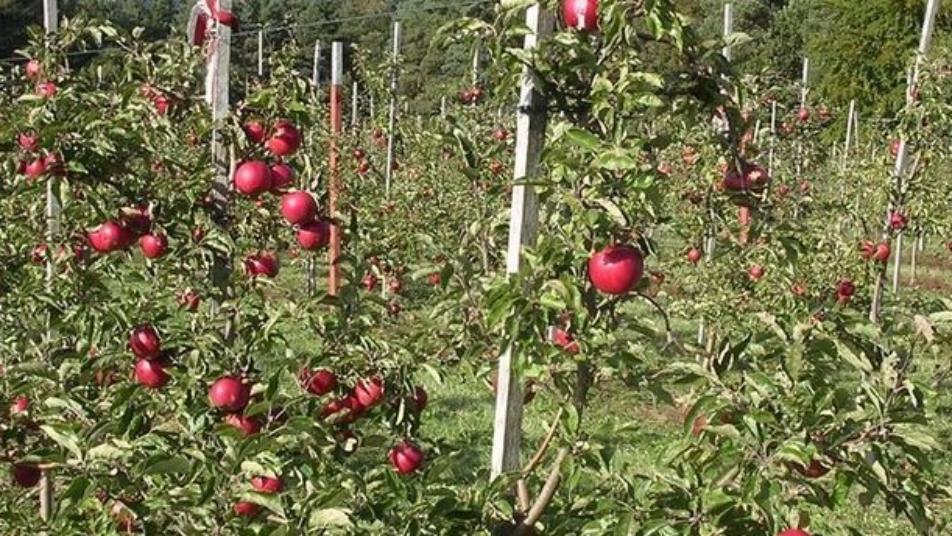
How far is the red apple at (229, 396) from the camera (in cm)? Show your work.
Edges: (207, 393), (250, 393)
Actual span ≈ 9.4 cm
Apparent span = 250 - 207 = 43 px
Focal length ≈ 1320 px
Depth = focal length × actual span / apparent span = 1320 × 9.4 / 43 = 288.6 cm
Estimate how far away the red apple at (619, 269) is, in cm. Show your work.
Edges: (587, 269), (643, 269)
Actual span ≈ 9.9 cm
Apparent span = 643 - 587 = 56 px
Depth = focal length × actual span / apparent span = 1320 × 9.9 / 56 = 233.4 cm
